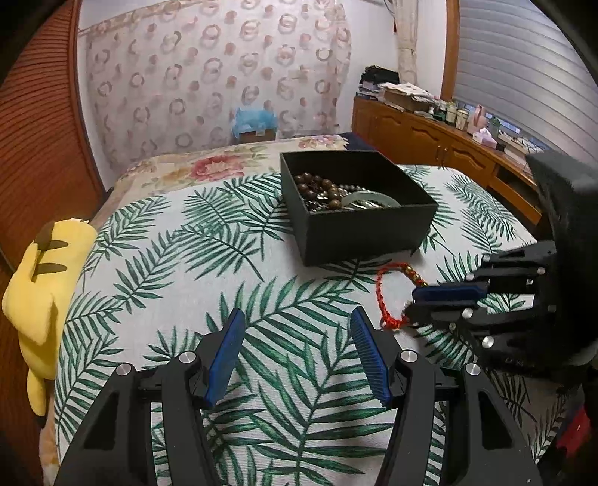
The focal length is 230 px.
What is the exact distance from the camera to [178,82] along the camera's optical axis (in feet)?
4.127

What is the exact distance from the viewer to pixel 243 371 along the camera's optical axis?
0.444 feet

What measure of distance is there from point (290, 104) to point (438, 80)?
135.2cm

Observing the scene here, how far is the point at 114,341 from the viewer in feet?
0.448

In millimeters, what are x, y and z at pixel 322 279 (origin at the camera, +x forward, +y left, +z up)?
(192, -20, -21)

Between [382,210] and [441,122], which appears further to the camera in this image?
[441,122]

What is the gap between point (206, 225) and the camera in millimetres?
240

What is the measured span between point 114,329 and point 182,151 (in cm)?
201.4

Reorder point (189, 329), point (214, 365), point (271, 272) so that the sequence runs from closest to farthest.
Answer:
point (214, 365) → point (189, 329) → point (271, 272)

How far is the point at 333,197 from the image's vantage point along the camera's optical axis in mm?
219

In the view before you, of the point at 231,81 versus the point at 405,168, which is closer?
the point at 405,168

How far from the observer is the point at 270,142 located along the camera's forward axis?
1.216 metres

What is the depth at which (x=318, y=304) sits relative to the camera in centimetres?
17.4

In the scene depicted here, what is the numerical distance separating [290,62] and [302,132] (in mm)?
700

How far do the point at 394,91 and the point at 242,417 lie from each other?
77.41 inches

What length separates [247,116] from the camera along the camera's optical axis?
5.497 feet

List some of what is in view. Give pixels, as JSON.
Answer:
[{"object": "open black square cardboard box", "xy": [359, 209]}, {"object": "yellow plush toy", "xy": [45, 283]}]

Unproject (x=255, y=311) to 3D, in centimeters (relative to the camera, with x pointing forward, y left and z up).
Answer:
(16.8, 3.3, -4.3)
